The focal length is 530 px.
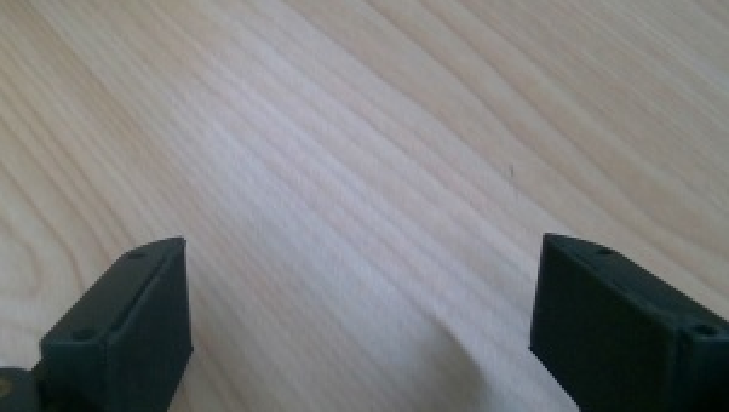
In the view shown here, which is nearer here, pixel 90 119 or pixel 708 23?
pixel 90 119

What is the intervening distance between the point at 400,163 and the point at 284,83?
37 millimetres

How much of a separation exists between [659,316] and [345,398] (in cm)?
6.1

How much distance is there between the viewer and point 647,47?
0.595 ft

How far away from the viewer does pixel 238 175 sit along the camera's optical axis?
123mm

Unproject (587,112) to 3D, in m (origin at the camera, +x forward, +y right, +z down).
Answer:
(0.161, 0.064, -0.027)

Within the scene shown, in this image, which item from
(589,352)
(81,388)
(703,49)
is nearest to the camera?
(81,388)

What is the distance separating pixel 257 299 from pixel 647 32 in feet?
0.52

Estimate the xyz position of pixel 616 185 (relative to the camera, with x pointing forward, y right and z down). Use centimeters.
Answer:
(15.1, 6.8, -0.5)

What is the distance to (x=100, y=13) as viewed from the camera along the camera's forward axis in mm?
135

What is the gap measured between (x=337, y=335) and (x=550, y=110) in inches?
3.65

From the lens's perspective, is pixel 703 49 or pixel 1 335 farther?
pixel 703 49

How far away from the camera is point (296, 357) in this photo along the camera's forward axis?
10.8 centimetres

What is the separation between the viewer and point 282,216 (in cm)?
12.1

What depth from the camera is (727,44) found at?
19.2cm

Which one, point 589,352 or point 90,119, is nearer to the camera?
point 589,352

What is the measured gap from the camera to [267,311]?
110mm

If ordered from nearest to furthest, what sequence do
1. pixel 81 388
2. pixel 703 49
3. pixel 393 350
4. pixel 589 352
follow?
1. pixel 81 388
2. pixel 589 352
3. pixel 393 350
4. pixel 703 49

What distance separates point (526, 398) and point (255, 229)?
0.07m

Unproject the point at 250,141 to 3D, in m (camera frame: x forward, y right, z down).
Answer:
(0.128, -0.028, -0.016)

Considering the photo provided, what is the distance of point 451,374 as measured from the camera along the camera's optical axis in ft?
0.38

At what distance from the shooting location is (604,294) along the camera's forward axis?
0.08 m

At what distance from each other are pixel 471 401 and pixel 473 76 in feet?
0.30
